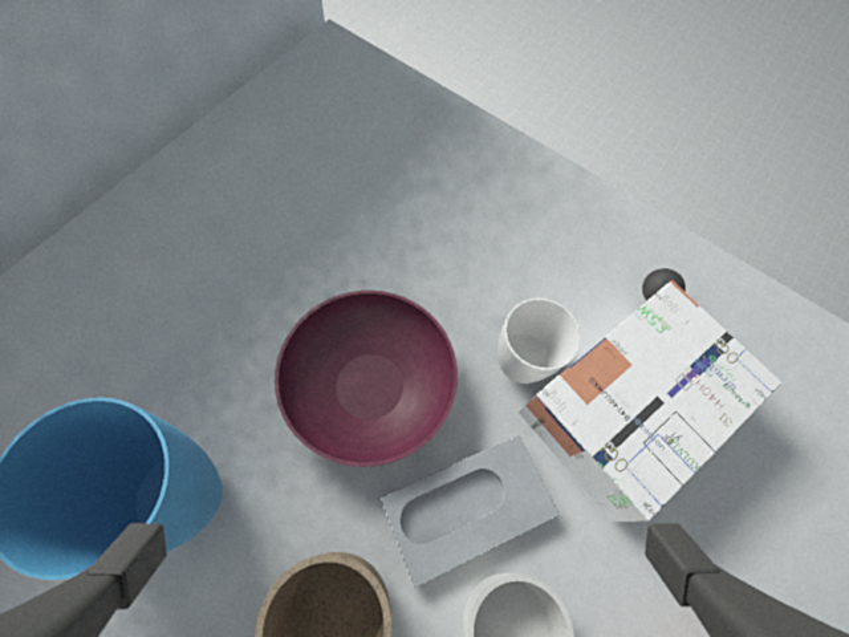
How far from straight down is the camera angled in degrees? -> 23 degrees
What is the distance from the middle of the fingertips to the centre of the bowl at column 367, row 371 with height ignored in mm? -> 125 mm
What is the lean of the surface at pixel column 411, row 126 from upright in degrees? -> 90 degrees
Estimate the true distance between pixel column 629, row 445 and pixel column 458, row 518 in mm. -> 150 mm
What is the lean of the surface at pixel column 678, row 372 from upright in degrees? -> 90 degrees
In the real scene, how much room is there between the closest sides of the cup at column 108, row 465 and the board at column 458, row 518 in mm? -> 126 mm
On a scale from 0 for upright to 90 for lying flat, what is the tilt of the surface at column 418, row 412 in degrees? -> 56 degrees
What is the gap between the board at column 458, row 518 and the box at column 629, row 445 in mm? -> 18 mm
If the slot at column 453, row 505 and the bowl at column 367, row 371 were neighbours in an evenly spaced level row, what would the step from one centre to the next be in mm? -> 127 mm
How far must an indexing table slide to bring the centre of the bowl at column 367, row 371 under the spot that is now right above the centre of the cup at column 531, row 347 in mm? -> 149 mm
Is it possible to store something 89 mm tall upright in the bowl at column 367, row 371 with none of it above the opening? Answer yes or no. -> No
